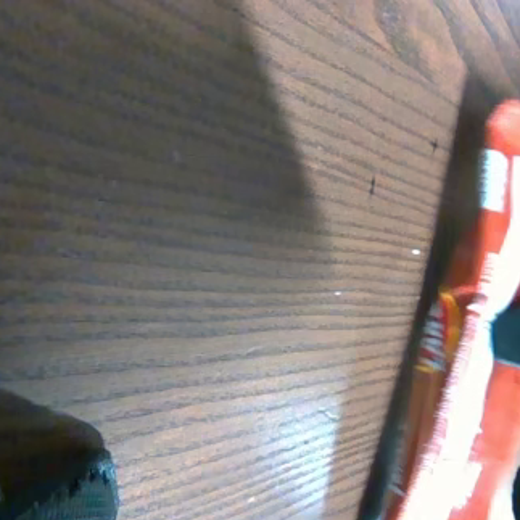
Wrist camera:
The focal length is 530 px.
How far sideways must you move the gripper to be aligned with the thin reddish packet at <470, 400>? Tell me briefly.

Just about 2.3 inches to the right.

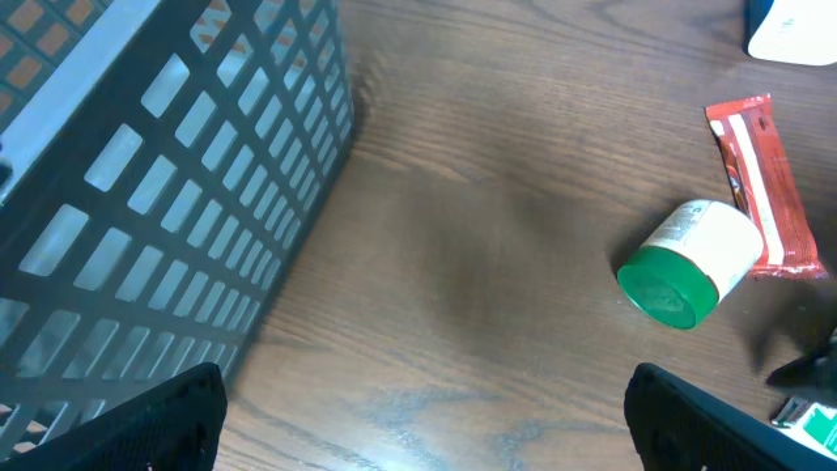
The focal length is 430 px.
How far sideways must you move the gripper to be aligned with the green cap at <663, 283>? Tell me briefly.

Just about 6.8 inches to the right.

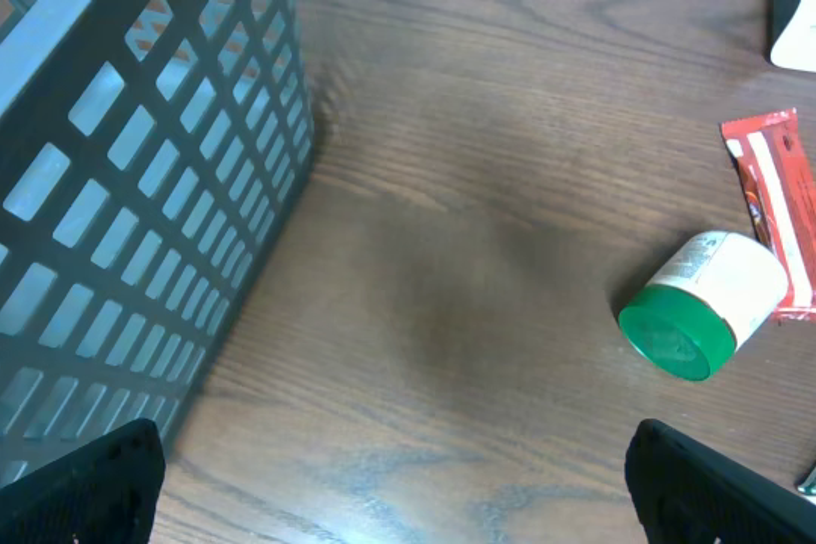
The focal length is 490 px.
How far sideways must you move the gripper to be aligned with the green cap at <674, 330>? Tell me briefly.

Just about 6.9 inches to the right.

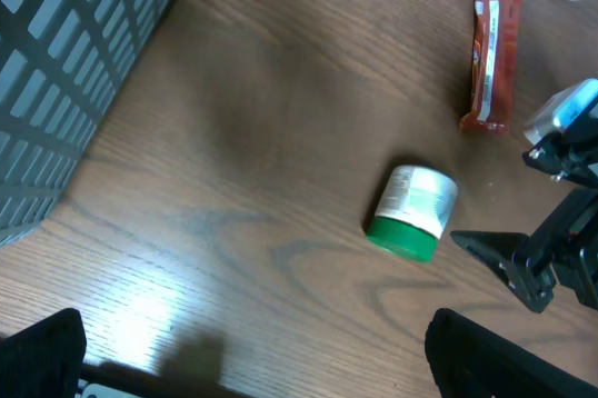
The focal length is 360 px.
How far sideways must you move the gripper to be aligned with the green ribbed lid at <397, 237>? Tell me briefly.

Just about 5.5 inches to the right.

